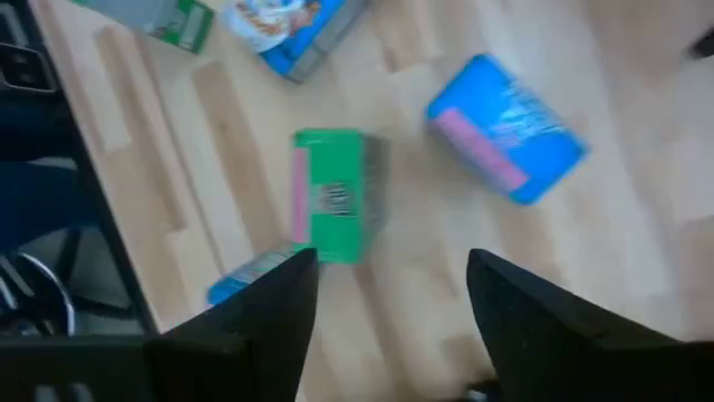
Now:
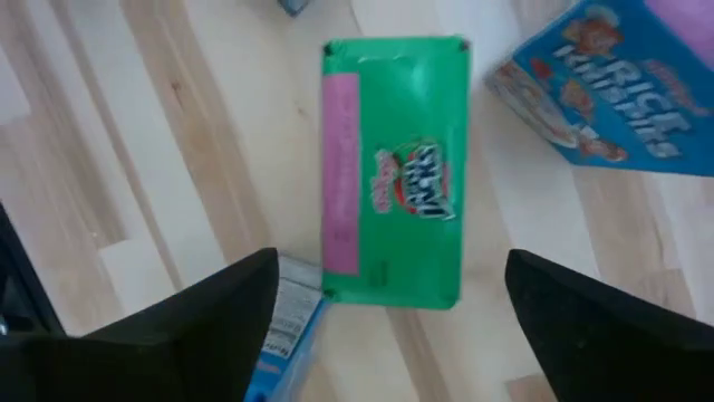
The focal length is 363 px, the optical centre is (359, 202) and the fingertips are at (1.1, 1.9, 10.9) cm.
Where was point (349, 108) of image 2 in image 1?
[304, 165]
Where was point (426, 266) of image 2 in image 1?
[341, 239]
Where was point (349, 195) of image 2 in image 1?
[304, 205]
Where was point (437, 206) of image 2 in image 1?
[348, 211]
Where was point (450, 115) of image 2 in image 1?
[351, 171]
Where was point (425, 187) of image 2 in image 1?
[341, 201]
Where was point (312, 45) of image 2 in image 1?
[309, 104]
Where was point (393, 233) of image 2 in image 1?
[327, 223]
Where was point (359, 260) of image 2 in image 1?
[310, 236]
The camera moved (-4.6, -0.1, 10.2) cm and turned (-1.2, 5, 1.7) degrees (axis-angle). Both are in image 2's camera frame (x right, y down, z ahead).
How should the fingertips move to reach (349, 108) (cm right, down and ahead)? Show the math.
In image 1: (304, 165)
Lens distortion: small
Corrected for the turn = (304, 165) rotated by (1.2, -5, -1.7) degrees = (270, 159)
Parallax in x = 270 - 349 = -79 px
Pixels from centre = 270 - 359 = -89 px
Depth = (focal length * move right - pixels from centre * move ahead) / parallax = (363 * (-4.6) - (-89) * 10.2) / (-79) = (-1669.8 - (-907.8)) / (-79) = -762 / (-79) = 9.6 cm
Right of the camera = (x - centre x) * depth / focal length = (349 - 359) * 9.6 / 363 = -0.3 cm
Down from the camera = (y - centre y) * depth / focal length = (108 - 202) * 9.6 / 363 = -2.5 cm
Offset = (right, down, depth) - fingertips = (-0.3, -2.5, 9.6) - (1.1, 1.9, 10.9) = (-1.4, -4.4, -1.3) cm
Would the fingertips close on that exact spot? no
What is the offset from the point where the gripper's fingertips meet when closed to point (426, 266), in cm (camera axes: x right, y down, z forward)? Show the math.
In image 1: (341, 239)
Lens distortion: small
Corrected for the turn = (341, 239) rotated by (1.2, -5, -1.7) degrees = (310, 233)
Parallax in x = 310 - 426 = -116 px
Pixels from centre = 310 - 359 = -49 px
Depth = (focal length * move right - pixels from centre * move ahead) / parallax = (363 * (-4.6) - (-49) * 10.2) / (-116) = (-1669.8 - (-499.8)) / (-116) = -1170 / (-116) = 10.1 cm
Right of the camera = (x - centre x) * depth / focal length = (426 - 359) * 10.1 / 363 = 1.9 cm
Down from the camera = (y - centre y) * depth / focal length = (266 - 202) * 10.1 / 363 = 1.8 cm
Offset = (right, down, depth) - fingertips = (1.9, 1.8, 10.1) - (1.1, 1.9, 10.9) = (0.8, -0.1, -0.8) cm
Would the fingertips close on that exact spot? yes
